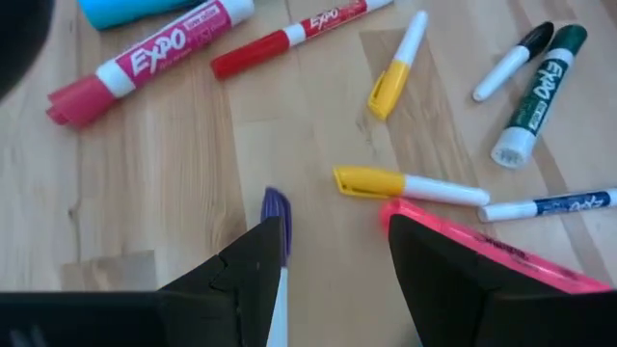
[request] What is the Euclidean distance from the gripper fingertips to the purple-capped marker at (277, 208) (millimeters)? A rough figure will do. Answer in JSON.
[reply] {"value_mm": 47}
